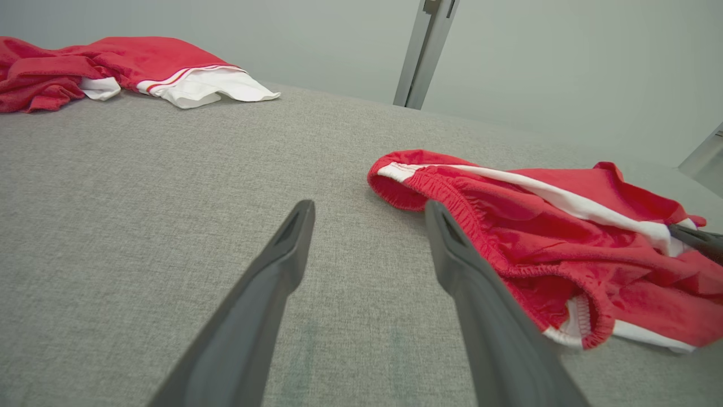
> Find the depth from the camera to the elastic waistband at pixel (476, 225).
0.194 meters
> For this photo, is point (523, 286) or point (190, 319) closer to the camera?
point (190, 319)
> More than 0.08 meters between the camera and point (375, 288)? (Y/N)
Y
